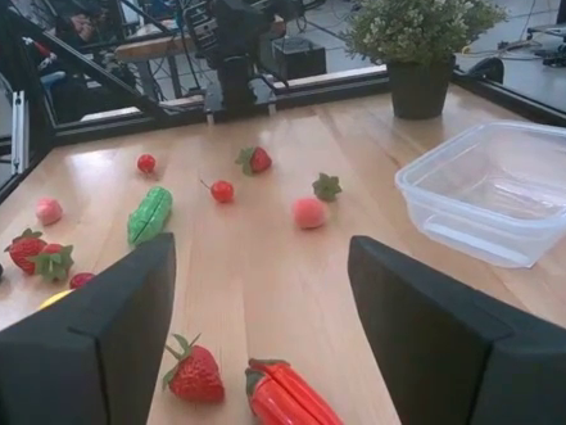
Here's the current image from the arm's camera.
Which way, left or right, should a helper shove the leafy strawberry @ (325,185), as seen by the camera, so the gap between it and the gripper grows?
[A] right
[B] left
A
Dragging both straight at the camera, does the leafy strawberry @ (325,185) reach it after the red pepper @ (285,403)?
[A] yes
[B] no
A
If a function returns true when its first argument is farther from the camera, does `check(the leafy strawberry @ (325,185), the red pepper @ (285,403))` return true?
[A] yes
[B] no
A
In a Cartesian frame with y pointing up over the image, would subtracting the y of the leafy strawberry @ (325,185) from the y of the red pepper @ (285,403) give a negative or positive number?
[A] negative
[B] positive
A
